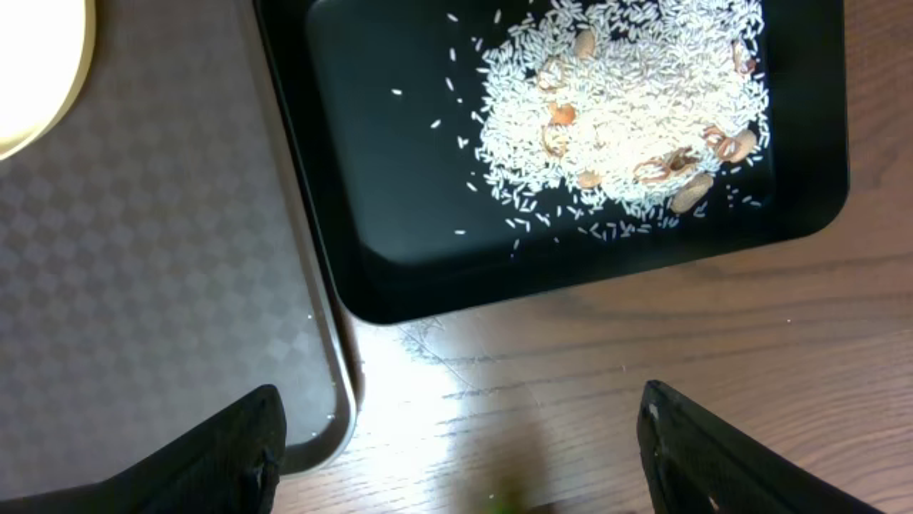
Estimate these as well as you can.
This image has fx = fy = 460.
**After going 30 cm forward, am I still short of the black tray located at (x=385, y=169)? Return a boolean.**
false

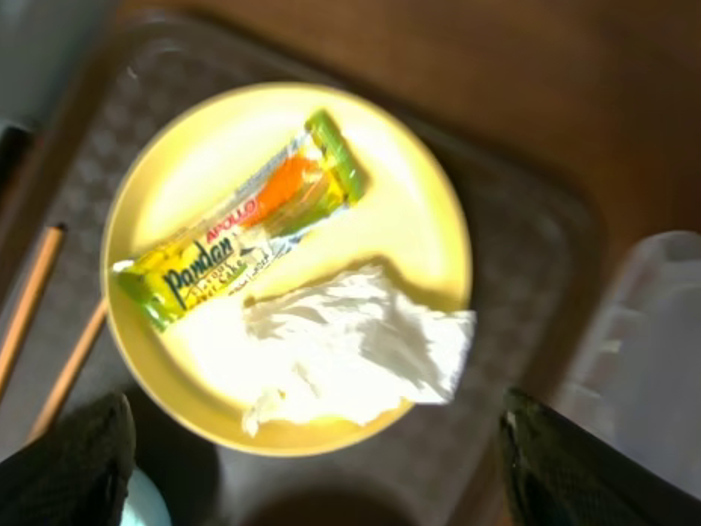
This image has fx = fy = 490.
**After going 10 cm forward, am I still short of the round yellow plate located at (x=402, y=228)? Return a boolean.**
true

